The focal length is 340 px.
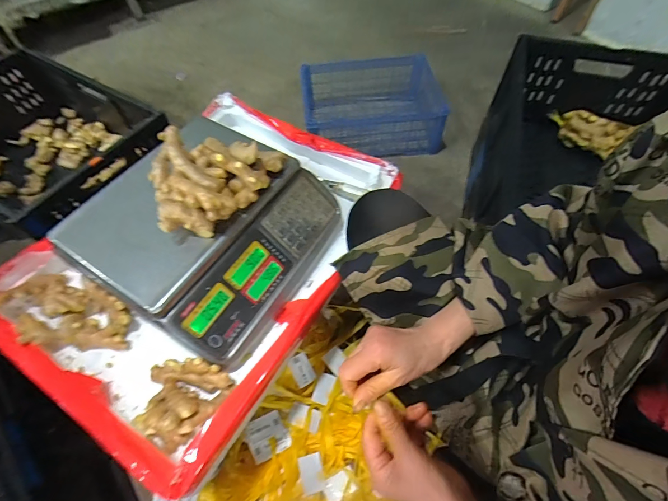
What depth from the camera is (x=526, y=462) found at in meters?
0.31

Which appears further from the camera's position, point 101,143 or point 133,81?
point 133,81

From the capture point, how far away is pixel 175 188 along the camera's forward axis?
0.44m

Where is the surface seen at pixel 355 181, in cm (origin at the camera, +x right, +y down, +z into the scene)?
(4.2, -14.1, 68.8)

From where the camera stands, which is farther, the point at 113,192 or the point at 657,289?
the point at 113,192

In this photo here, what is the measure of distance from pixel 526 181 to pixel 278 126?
1.964 feet

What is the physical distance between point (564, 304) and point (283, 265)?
37.1 cm

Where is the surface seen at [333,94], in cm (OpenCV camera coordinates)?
(-0.3, -52.4, 114.4)

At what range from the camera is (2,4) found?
1091 millimetres

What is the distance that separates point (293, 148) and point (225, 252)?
319 mm

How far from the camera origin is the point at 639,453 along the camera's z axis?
187 millimetres

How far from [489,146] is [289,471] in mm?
838

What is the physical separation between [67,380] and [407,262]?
479 mm

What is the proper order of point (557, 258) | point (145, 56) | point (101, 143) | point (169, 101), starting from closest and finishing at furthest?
1. point (557, 258)
2. point (101, 143)
3. point (169, 101)
4. point (145, 56)

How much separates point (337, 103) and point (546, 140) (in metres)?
0.64

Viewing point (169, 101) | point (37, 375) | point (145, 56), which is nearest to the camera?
point (37, 375)

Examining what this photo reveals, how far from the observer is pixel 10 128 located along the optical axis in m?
1.01

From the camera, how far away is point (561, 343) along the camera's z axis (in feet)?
1.00

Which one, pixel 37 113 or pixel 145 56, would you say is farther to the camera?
pixel 145 56

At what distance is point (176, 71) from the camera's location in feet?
4.08

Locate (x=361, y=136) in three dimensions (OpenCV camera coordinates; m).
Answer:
(0.082, -0.344, 1.029)

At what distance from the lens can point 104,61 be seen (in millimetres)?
1151

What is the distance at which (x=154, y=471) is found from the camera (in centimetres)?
39.7
